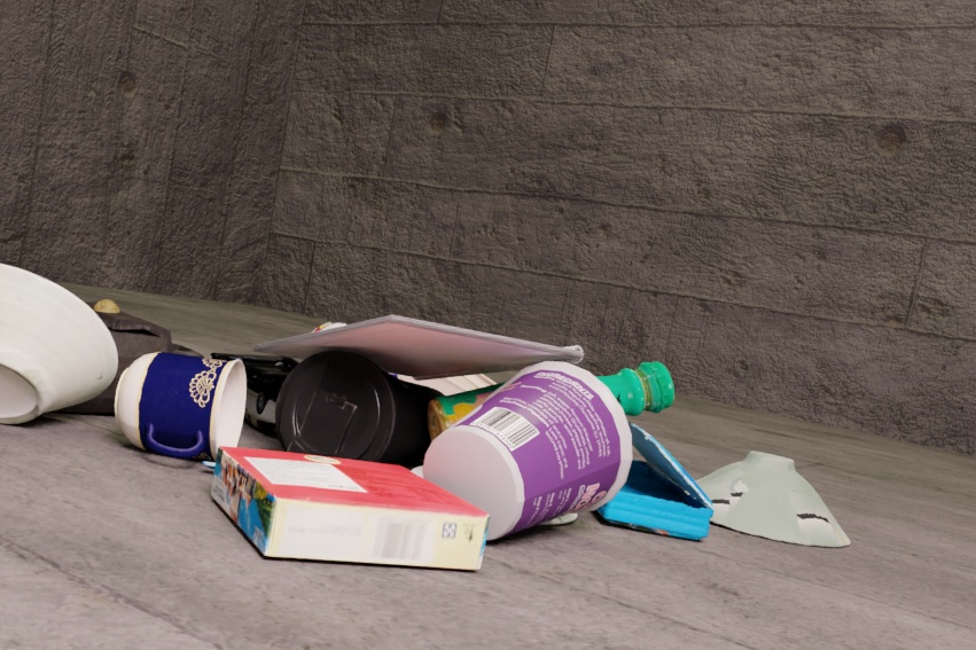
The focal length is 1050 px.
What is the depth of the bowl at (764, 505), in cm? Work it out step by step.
Opposite edges: (697, 480), (850, 543)
Physical size across the line of sight ≈ 16.0 cm
Apparent size = sqrt((850 - 697)^2 + (543 - 480)^2) = 165 px
Depth = focal length * physical size / apparent size = 1050 * 16.0 / 165 = 101.8 cm
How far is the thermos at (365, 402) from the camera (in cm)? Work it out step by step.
Opposite edges: (278, 395), (435, 395)
Physical size across the line of sight ≈ 14.1 cm
Apparent size = 435 - 278 = 157 px
Depth = focal length * physical size / apparent size = 1050 * 14.1 / 157 = 94.3 cm
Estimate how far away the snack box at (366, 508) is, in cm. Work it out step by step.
Opposite edges: (211, 495), (487, 531)
Physical size across the line of sight ≈ 18.2 cm
Apparent size = sqrt((487 - 211)^2 + (531 - 495)^2) = 278 px
Depth = focal length * physical size / apparent size = 1050 * 18.2 / 278 = 68.7 cm
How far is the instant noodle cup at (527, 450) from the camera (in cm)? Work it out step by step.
Opposite edges: (458, 497), (603, 383)
Physical size across the line of sight ≈ 13.6 cm
Apparent size = sqrt((603 - 458)^2 + (497 - 383)^2) = 184 px
Depth = focal length * physical size / apparent size = 1050 * 13.6 / 184 = 77.6 cm
